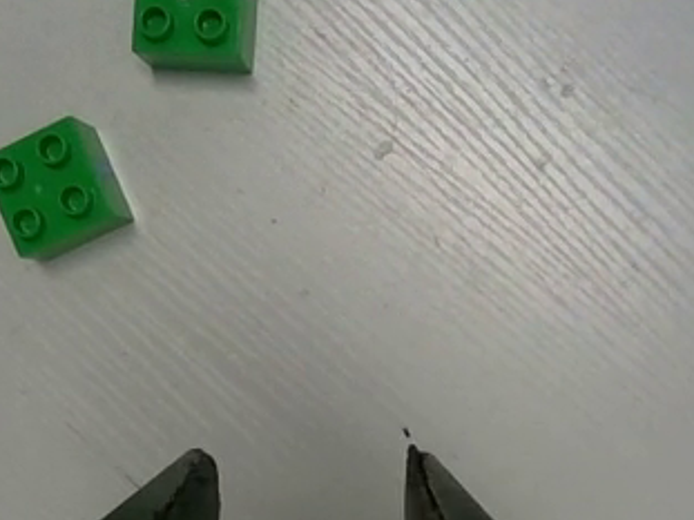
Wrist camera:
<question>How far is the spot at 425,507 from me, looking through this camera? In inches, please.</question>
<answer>Around 4.6 inches.</answer>
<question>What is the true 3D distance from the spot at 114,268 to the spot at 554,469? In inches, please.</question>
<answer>Around 5.9 inches.</answer>
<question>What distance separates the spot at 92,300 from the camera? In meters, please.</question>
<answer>Around 0.276 meters.</answer>
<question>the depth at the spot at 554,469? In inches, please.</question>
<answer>Around 10.2 inches.</answer>
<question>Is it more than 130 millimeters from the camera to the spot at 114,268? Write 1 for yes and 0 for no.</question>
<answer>1</answer>
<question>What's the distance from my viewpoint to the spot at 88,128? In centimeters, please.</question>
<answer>Around 27.1 centimeters.</answer>
